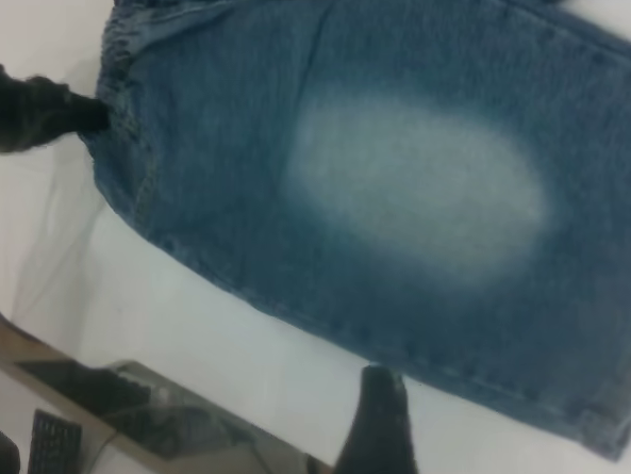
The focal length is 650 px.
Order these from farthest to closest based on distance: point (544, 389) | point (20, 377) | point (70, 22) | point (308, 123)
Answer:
point (20, 377) > point (70, 22) > point (308, 123) > point (544, 389)

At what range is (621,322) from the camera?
0.332 m

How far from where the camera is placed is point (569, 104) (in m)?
0.360

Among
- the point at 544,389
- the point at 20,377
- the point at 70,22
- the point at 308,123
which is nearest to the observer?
the point at 544,389

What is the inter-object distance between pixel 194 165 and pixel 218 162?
0.022 m

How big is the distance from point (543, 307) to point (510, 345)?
0.090 feet

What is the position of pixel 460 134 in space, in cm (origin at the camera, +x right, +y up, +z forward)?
(8.7, 6.2, 39.2)

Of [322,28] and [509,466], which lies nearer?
[509,466]

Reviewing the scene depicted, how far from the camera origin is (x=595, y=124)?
351 millimetres

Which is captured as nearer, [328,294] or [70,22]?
[328,294]

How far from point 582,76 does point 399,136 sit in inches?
4.35

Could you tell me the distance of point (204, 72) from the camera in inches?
19.75

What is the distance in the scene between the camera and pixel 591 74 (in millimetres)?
357

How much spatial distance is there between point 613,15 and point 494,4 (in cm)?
6.7

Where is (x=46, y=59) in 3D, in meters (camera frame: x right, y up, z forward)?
(-0.253, 0.167, 0.613)

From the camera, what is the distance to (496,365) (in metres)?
0.357

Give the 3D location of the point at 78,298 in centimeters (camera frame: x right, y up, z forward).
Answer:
(-20.0, -5.2, 54.7)

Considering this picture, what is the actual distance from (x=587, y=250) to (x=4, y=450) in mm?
406

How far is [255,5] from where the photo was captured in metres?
0.491

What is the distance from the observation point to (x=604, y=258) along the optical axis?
34.0 centimetres

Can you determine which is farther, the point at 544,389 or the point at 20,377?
the point at 20,377

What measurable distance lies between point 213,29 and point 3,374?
88.3 cm

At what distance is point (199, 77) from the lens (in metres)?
0.503
